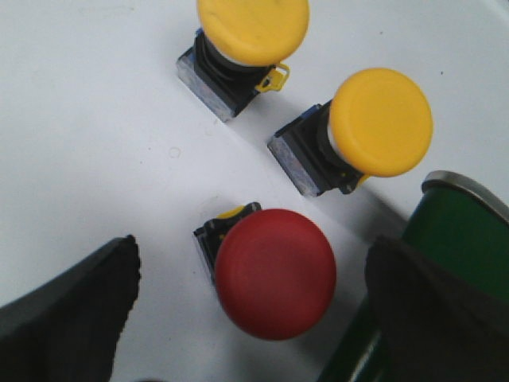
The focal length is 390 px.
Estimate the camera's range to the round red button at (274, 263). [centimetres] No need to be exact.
12
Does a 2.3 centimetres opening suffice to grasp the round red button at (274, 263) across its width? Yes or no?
No.
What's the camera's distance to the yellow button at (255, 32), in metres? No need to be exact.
0.13
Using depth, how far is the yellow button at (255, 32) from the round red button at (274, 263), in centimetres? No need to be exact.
7
